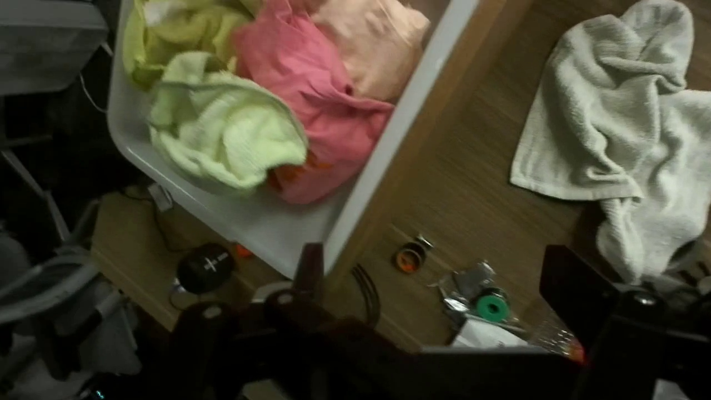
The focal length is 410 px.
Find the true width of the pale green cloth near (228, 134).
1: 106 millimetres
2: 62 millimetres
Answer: 1: 106 millimetres
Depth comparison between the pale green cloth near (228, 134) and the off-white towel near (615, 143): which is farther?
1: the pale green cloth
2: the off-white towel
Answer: 2: the off-white towel
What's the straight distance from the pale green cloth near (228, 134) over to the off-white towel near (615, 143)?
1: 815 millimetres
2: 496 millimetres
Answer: 2: 496 millimetres
